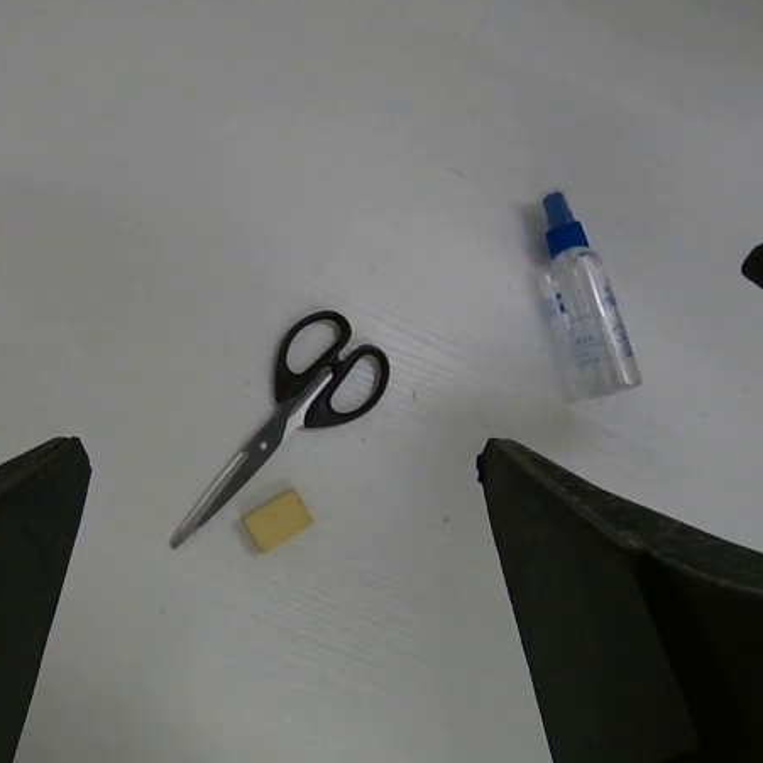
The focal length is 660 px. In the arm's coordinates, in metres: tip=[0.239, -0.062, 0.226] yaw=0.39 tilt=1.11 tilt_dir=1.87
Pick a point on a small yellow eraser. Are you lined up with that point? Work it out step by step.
Small yellow eraser: pixel (274, 520)
Going straight down, the gripper lands at: (227, 495)
Gap right in the picture: about 0.025 m
Gap up in the picture: about -0.013 m
Picture right, in the arm's axes = (cos(yaw), sin(yaw)) = (cos(0.39), sin(0.39)) = (0.925, 0.380)
Picture up, in the arm's axes = (-sin(yaw), cos(yaw)) = (-0.380, 0.925)
Move = gap right * picture right + gap up * picture up = 0.025 * (0.925, 0.380) + (-0.013) * (-0.380, 0.925) = (0.028, -0.003) m
Target = tip + move = (0.239, -0.062) + (0.028, -0.003) = (0.267, -0.065) m
Length of the move = sqrt(0.028^2 + (-0.003)^2) = 0.028 m
Lined up (within 0.02 m)? 0.028 >= 0.02, so no
